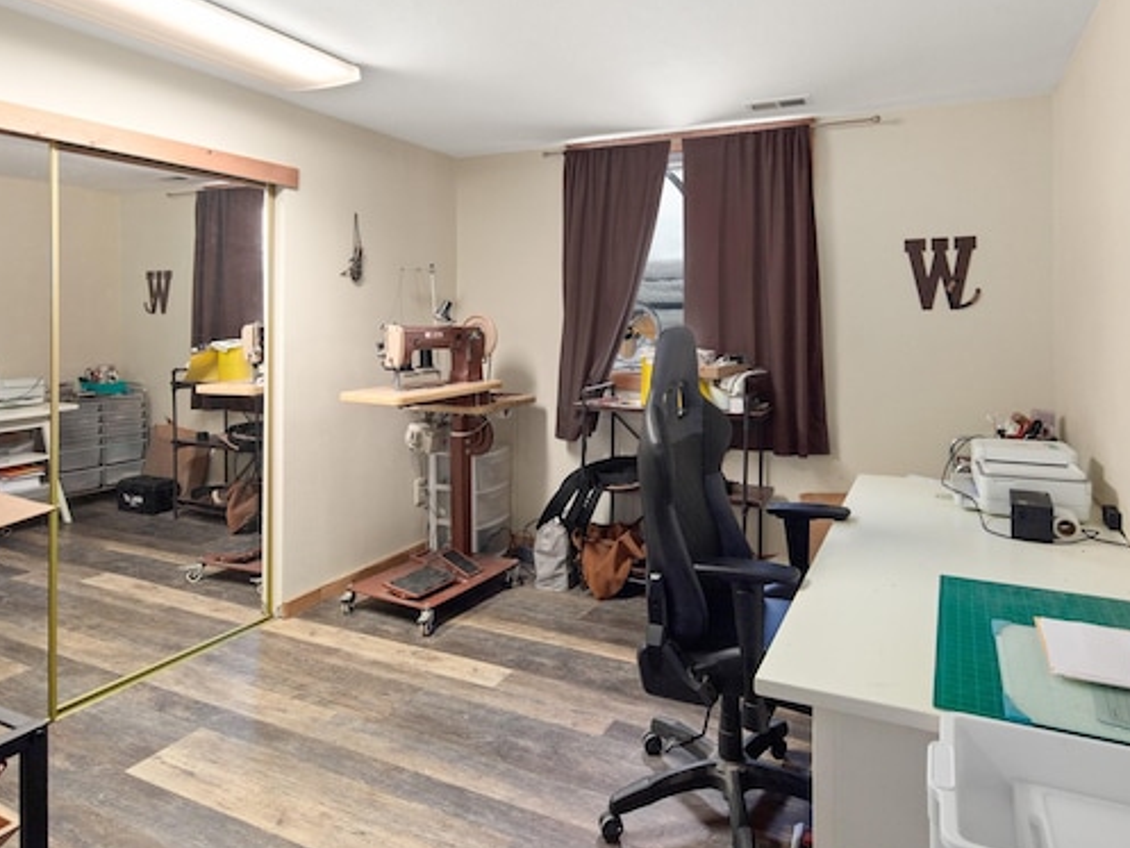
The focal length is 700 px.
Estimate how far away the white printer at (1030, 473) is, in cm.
214.3
